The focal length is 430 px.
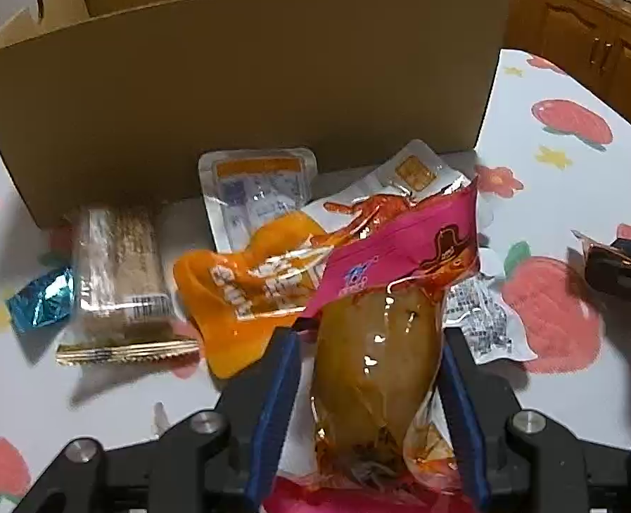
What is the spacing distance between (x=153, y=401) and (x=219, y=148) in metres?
0.14

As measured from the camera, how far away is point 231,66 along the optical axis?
19.6 centimetres

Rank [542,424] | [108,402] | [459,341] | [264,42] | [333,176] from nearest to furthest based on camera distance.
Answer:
[542,424], [459,341], [108,402], [264,42], [333,176]

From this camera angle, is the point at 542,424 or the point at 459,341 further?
the point at 459,341

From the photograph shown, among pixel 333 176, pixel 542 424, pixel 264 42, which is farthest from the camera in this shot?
pixel 333 176

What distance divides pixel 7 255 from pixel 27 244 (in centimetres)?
1.7

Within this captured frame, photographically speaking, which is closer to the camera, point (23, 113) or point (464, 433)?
point (464, 433)

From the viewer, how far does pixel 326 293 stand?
0.13 metres

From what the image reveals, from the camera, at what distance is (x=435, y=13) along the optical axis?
0.20m

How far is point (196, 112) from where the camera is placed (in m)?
0.21

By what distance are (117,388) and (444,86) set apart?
0.787ft

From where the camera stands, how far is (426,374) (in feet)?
0.34

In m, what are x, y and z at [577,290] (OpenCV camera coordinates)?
(0.140, 0.020, 0.202)

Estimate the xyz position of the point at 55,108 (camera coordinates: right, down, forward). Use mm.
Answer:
(-136, -72, 183)

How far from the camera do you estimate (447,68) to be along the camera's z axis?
22.7 centimetres

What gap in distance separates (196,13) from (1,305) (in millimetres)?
192

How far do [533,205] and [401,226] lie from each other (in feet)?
0.53

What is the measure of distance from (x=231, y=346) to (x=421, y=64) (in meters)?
0.18

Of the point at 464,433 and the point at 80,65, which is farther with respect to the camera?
the point at 80,65

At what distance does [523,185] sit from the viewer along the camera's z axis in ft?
0.85

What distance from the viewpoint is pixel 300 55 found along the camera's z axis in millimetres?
201

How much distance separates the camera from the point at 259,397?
0.300 feet

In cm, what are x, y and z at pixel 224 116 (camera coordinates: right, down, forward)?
(-5.0, -7.3, 21.7)
